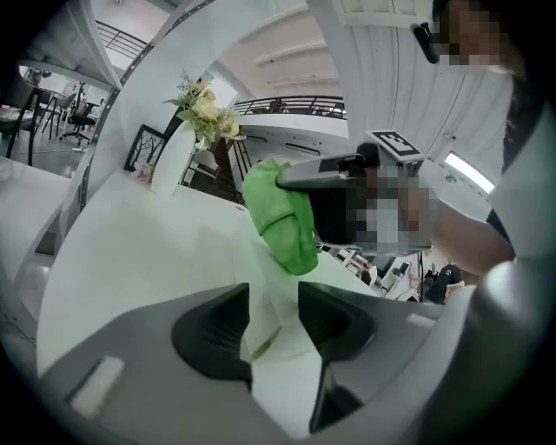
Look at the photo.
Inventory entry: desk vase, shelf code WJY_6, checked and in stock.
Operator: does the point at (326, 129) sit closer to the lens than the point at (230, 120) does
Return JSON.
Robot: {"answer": false}
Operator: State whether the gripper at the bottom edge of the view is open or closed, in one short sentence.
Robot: The gripper is open, with a gap between its fingers.
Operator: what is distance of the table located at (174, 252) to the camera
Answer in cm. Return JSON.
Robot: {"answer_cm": 15.5}
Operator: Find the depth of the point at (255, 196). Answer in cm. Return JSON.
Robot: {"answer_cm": 17.6}
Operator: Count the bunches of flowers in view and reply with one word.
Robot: One
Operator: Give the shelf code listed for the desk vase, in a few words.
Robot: WJY_6
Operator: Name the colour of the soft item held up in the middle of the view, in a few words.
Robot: Bright green
